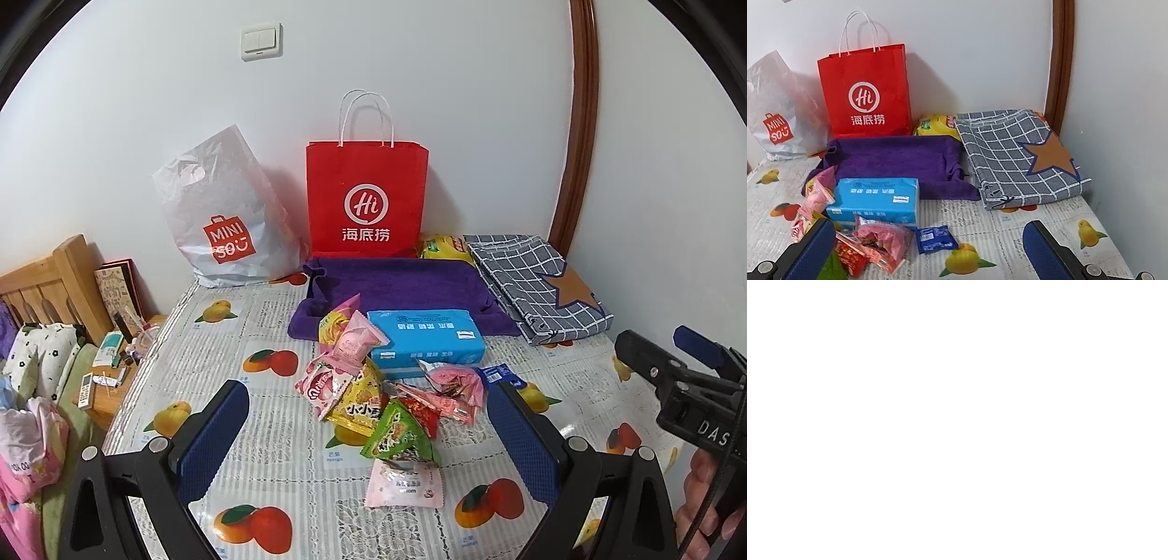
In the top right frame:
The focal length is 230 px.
The estimated depth of the yellow packet seen at (935,126) from the camera is 629mm.
Tip to tip, the small dark blue packet seen at (936,239) measures about 59mm.
Comparing the checked grey cloth seen at (1019,153) and the small dark blue packet seen at (936,239), the more distant object is the checked grey cloth.
